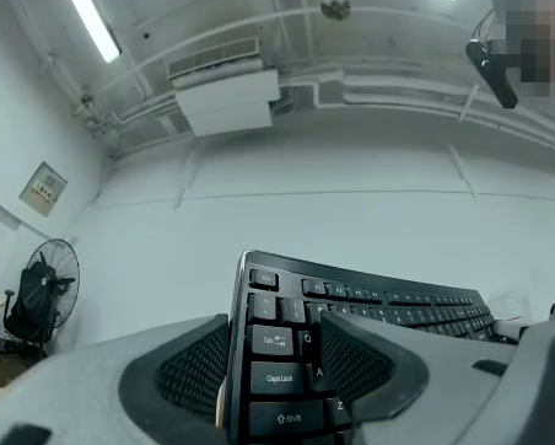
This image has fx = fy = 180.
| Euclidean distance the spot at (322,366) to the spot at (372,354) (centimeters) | 4 |
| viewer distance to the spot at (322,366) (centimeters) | 9 |
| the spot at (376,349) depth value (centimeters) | 5 |
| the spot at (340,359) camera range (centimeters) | 7 |
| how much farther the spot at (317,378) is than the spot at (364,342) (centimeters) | 2 |
